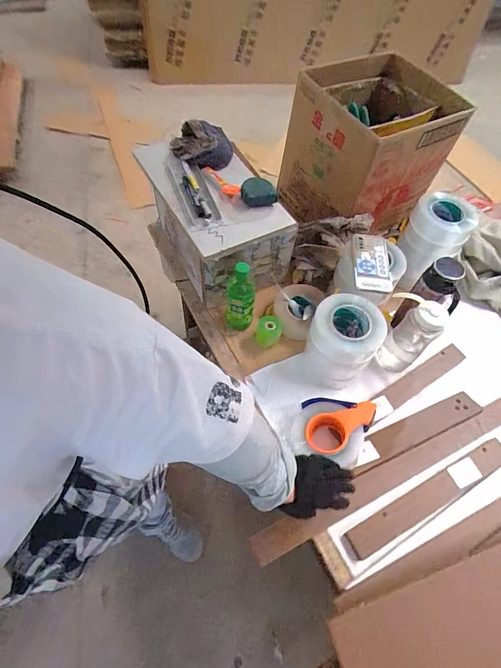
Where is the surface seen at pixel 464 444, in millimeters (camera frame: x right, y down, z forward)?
(451, 234, 738)

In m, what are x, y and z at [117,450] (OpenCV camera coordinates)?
(-0.102, 0.088, 0.267)

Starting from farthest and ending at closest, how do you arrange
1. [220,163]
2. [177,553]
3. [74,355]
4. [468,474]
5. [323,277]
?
[177,553]
[323,277]
[220,163]
[468,474]
[74,355]

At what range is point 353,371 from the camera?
2.547 feet

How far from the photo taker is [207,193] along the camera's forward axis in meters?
0.816

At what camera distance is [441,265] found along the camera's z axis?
74.1 cm

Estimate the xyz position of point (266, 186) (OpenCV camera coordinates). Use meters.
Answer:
(0.034, -0.322, 0.766)

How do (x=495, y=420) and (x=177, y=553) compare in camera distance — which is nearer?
(x=495, y=420)

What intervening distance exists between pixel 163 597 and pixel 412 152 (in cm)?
139.7

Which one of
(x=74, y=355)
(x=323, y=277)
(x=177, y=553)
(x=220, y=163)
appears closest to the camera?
(x=74, y=355)

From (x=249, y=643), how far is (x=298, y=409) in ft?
2.551

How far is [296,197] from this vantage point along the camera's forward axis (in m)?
1.083

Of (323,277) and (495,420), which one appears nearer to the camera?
(495,420)

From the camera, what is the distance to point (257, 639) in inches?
39.85

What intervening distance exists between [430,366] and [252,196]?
574 mm

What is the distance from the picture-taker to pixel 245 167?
0.839 metres

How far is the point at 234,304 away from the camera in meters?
0.794

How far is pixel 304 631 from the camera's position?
1020mm

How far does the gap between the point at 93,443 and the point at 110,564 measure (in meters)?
1.097

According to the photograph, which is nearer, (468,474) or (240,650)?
(468,474)

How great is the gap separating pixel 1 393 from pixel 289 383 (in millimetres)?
691

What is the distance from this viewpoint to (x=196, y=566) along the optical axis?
43.47 inches

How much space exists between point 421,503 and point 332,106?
2.967 ft
